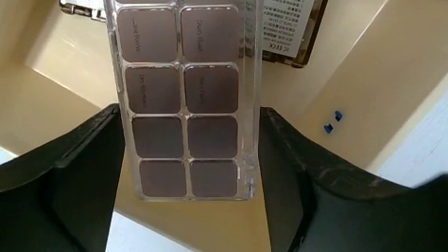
- How far is it, along the gripper's heading, from the fingertips to the tray seen at (420, 30) in inches? Digits only.
= 1.3
- Going 5.6 in along the direction the fingers point: short of the dark flat case seen at (292, 11) still? Yes or no?
= no
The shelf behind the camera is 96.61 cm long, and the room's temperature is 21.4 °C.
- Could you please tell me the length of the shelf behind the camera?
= 96.61 cm
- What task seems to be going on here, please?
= Apparently picking up or placing a palette-like case.
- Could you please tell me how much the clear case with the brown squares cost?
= Sorry, the photo can't show that.
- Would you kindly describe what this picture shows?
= Two dark gripper fingers are on either side of a clear case with rows of brownish squares, above a beige bin that holds another case with a white label and small blue pieces.
- Is the tray seen at (420, 30) left or right of the robot hand?
= right
